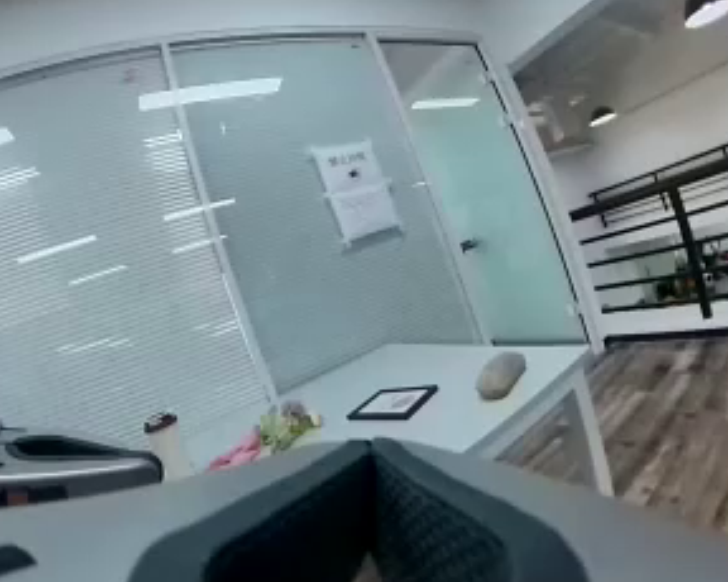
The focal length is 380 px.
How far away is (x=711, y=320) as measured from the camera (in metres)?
1.846

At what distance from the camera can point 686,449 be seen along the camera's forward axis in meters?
1.199

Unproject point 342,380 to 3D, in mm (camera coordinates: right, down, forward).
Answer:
(-79, 333, 1401)

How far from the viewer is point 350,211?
5.665ft

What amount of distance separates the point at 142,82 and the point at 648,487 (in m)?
2.593

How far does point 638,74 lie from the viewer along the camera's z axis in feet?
13.378

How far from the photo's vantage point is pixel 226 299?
4.770ft

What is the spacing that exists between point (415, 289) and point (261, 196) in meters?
0.850

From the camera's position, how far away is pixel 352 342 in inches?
66.19

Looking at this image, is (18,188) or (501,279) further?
(501,279)

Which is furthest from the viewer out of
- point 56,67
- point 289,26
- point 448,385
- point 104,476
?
point 289,26

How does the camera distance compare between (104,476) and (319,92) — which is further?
(319,92)

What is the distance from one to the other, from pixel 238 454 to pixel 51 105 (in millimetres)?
1534

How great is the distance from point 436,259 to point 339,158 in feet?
2.310

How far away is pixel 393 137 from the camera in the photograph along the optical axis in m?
1.890

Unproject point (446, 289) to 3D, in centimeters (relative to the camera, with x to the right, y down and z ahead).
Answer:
(42.3, -0.4, 194.0)

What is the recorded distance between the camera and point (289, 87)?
5.468ft

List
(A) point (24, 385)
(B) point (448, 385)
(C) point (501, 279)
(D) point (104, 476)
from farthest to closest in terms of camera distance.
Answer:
(C) point (501, 279), (A) point (24, 385), (B) point (448, 385), (D) point (104, 476)

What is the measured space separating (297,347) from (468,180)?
1733 millimetres

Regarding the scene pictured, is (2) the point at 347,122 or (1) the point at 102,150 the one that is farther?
(2) the point at 347,122

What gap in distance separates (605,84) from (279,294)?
5.629 meters

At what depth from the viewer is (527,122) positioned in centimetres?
236.7

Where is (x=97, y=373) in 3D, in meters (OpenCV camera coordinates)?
(-0.962, 0.313, 1.220)
